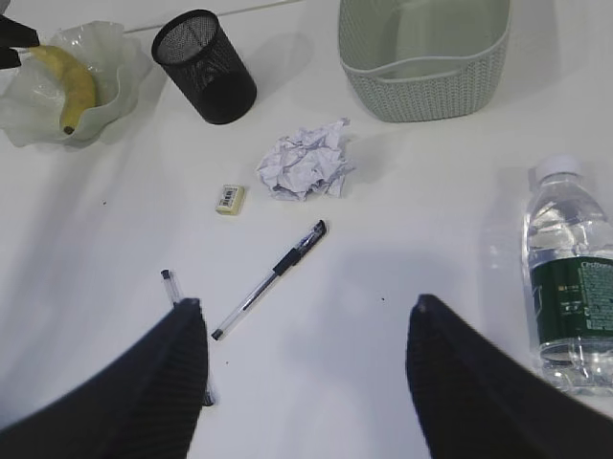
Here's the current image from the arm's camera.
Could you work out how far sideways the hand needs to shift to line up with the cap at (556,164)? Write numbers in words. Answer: twenty centimetres to the right
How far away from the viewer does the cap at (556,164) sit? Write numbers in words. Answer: thirty-eight centimetres
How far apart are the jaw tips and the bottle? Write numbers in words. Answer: twenty-eight centimetres
